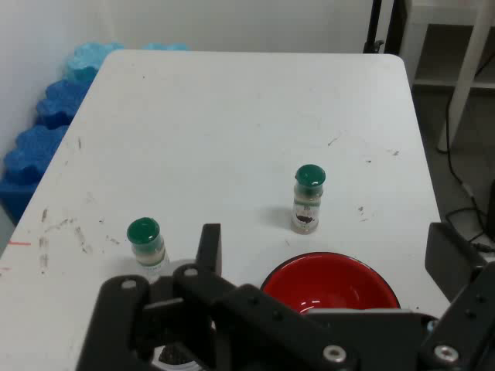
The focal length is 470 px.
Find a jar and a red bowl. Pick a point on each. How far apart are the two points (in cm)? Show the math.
Jar: pixel (310, 175), depth ≈ 57.0 cm
Red bowl: pixel (313, 280), depth ≈ 55.0 cm
Offset in the image plane ≈ 12.3 cm
Depth offset = 57.0 - 55.0 = 2.0 cm
Distance = √(offset in the image plane² + depth offset²) = √(12.3² + 2.0²) = 12.5 cm
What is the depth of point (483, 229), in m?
1.248
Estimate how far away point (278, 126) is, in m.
0.784
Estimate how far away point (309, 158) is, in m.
0.731
